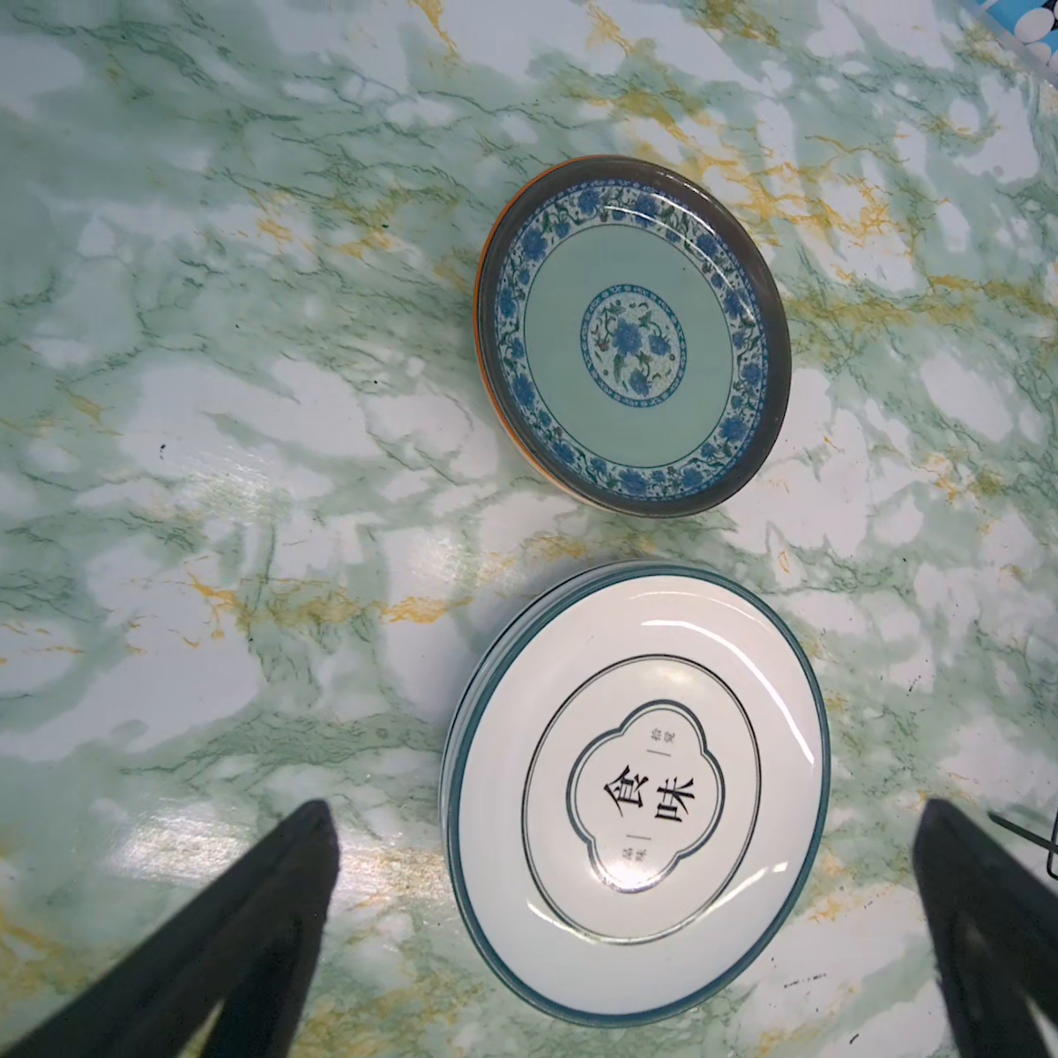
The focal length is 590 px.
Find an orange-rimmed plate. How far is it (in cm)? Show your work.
Position in the image: (490, 285)
Endpoints: (633, 159), (633, 515)
Size in pixels = 515 − 159 = 356 px
Physical size ≈ 15.1 cm
Depth = focal length × physical size ÷ size in pixels = 590 × 15.1 ÷ 356 = 25.0 cm
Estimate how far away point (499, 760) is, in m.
0.25
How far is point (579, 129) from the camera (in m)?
0.30
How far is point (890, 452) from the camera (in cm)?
36.4
